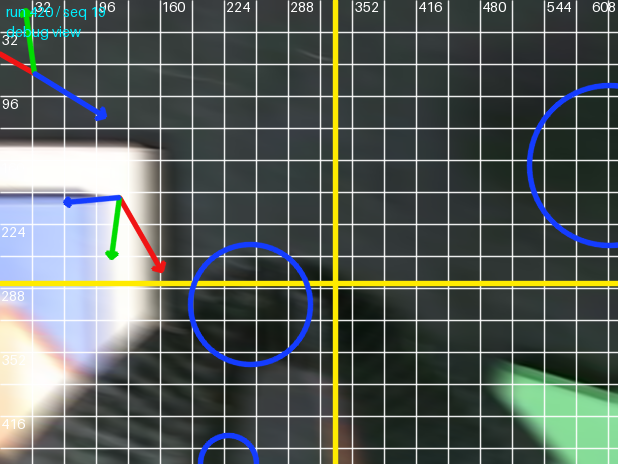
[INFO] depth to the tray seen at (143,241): 180 millimetres
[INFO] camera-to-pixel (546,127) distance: 169 millimetres
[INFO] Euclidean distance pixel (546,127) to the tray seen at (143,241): 100 millimetres
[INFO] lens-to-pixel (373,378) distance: 102 millimetres
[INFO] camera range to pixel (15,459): 87 millimetres
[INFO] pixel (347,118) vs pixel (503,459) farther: Pixel (347,118)
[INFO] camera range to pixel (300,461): 195 millimetres
